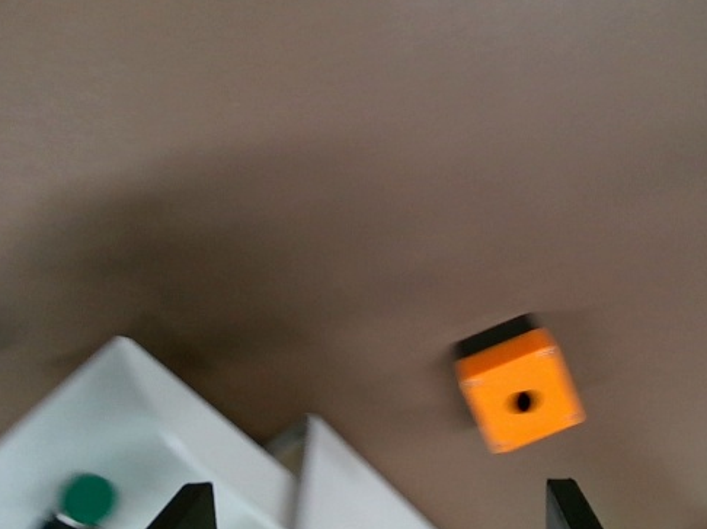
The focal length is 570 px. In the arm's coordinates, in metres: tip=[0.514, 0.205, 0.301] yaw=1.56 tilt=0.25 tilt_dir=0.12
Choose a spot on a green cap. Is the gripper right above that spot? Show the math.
Green cap: at (89, 496)
Where the gripper would land: (386, 223)
Error right in the picture: about -0.221 m
Error up in the picture: about -0.171 m
Picture right, in the arm's axes = (cos(yaw), sin(yaw)) = (cos(1.56), sin(1.56)) = (0.011, 1.000)
Picture up, in the arm's axes = (-sin(yaw), cos(yaw)) = (-1.000, 0.011)
Move = error right * picture right + error up * picture up = -0.221 * (0.011, 1.000) + (-0.171) * (-1.000, 0.011) = (0.169, -0.223) m
Goal = tip + move = (0.514, 0.205) + (0.169, -0.223) = (0.683, -0.018) m
Distance to move = sqrt(0.169^2 + (-0.223)^2) = 0.280 m
Lined up (within 0.02 m)? 0.280 >= 0.02, so no
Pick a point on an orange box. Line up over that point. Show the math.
Orange box: at (517, 384)
Where the gripper would land: (386, 223)
Error right in the picture: about 0.097 m
Error up in the picture: about -0.116 m
Picture right, in the arm's axes = (cos(yaw), sin(yaw)) = (cos(1.56), sin(1.56)) = (0.011, 1.000)
Picture up, in the arm's axes = (-sin(yaw), cos(yaw)) = (-1.000, 0.011)
Move = error right * picture right + error up * picture up = 0.097 * (0.011, 1.000) + (-0.116) * (-1.000, 0.011) = (0.117, 0.096) m
Goal = tip + move = (0.514, 0.205) + (0.117, 0.096) = (0.631, 0.301) m
Distance to move = sqrt(0.117^2 + 0.096^2) = 0.151 m
Already lined up (within 0.02 m)? 0.151 >= 0.02, so no
